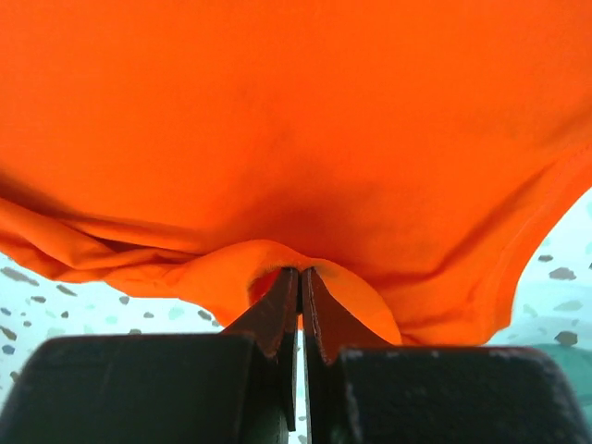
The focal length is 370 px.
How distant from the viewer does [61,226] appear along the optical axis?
25.6 cm

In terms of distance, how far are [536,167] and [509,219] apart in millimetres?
36

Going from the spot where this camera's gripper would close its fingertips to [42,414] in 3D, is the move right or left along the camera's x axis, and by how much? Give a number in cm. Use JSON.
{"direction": "left", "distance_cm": 2.0}

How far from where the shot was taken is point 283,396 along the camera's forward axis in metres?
0.054

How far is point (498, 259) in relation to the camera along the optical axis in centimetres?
25.3

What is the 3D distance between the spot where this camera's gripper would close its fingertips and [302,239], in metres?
0.114

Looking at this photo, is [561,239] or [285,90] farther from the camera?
[561,239]

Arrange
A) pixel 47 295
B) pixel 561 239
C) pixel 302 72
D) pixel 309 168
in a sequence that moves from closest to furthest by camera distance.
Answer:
pixel 302 72 < pixel 309 168 < pixel 561 239 < pixel 47 295

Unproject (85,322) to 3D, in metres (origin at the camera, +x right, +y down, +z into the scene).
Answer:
(-0.199, 0.086, 0.328)

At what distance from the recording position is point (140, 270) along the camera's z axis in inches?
10.41

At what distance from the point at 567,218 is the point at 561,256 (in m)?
0.033

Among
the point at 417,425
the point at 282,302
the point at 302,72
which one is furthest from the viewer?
the point at 302,72

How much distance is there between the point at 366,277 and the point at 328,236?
0.146 feet

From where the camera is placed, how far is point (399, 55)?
20.0 cm

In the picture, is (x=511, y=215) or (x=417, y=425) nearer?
(x=417, y=425)

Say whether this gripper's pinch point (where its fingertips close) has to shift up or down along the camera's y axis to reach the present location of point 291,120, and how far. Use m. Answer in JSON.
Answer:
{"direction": "up", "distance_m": 0.083}

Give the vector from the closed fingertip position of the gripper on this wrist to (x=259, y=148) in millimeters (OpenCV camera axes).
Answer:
(-26, -68, 82)

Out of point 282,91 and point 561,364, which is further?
point 561,364

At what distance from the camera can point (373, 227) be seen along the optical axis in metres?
0.254

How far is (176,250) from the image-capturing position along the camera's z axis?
0.874 feet

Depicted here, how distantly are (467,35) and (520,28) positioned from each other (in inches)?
1.05

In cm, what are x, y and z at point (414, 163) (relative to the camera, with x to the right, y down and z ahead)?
(7.1, -4.1, 23.1)

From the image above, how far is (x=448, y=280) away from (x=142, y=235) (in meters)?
0.224

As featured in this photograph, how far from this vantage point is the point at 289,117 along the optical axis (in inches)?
8.65

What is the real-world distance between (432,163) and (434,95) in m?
0.041

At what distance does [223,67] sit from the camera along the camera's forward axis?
207 millimetres

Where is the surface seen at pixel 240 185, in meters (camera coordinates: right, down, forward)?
(-0.043, -0.029, 0.246)
